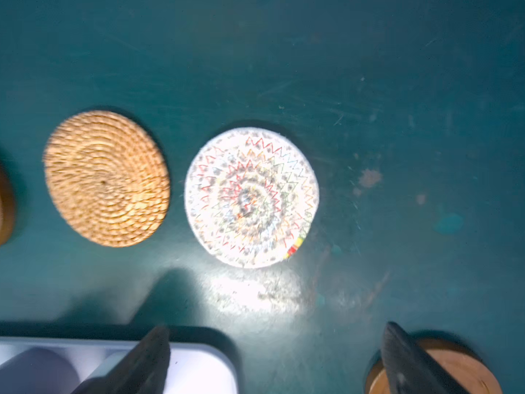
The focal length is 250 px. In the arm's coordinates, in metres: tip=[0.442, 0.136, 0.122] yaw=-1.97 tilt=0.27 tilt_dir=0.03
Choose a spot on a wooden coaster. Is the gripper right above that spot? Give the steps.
Wooden coaster: pixel (106, 175)
Going straight down, the gripper lands at: (281, 234)
Offset right in the image ~ -0.146 m
Offset up in the image ~ 0.044 m
Image right, in the arm's axes = (cos(yaw), sin(yaw)) = (cos(-1.97), sin(-1.97)) = (-0.389, -0.921)
Image up, in the arm's axes = (-sin(yaw), cos(yaw)) = (0.921, -0.389)
Move = offset right * image right + offset up * image up = -0.146 * (-0.389, -0.921) + 0.044 * (0.921, -0.389) = (0.097, 0.117) m
New position = tip + move = (0.442, 0.136) + (0.097, 0.117) = (0.539, 0.253) m
Length of the move = sqrt(0.097**2 + 0.117**2) = 0.152 m
Lined up (within 0.02 m)? 0.152 >= 0.02, so no
